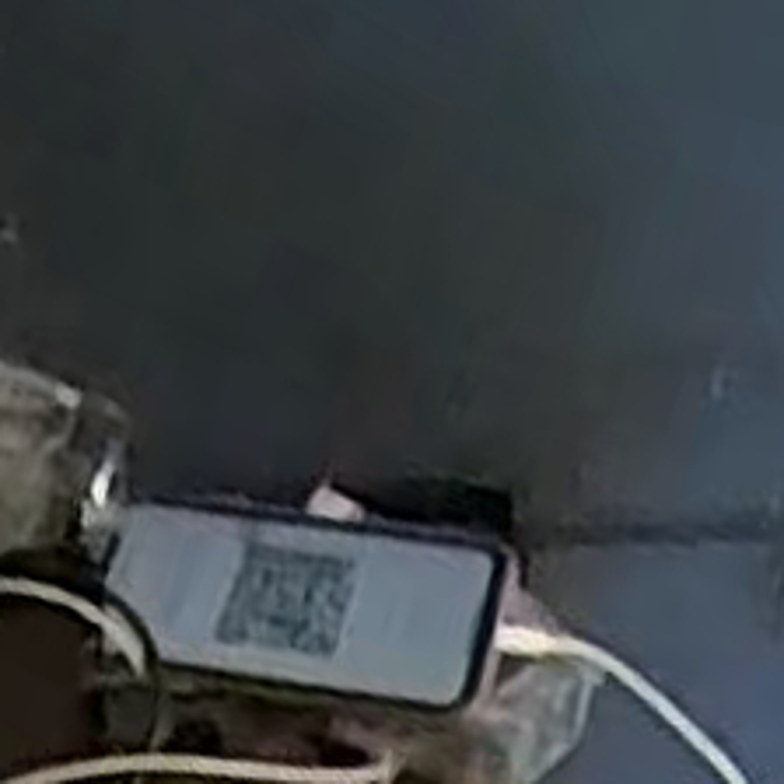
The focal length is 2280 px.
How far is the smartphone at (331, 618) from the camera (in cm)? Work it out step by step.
Edge pixels: (104, 571), (498, 629)
Actual size across the view ≈ 13.9 cm
Size in pixels = sqrt((498 - 104)^2 + (629 - 571)^2) = 398 px
Distance from the camera = focal length * actual size / size in pixels = 2280 * 13.9 / 398 = 79.6 cm
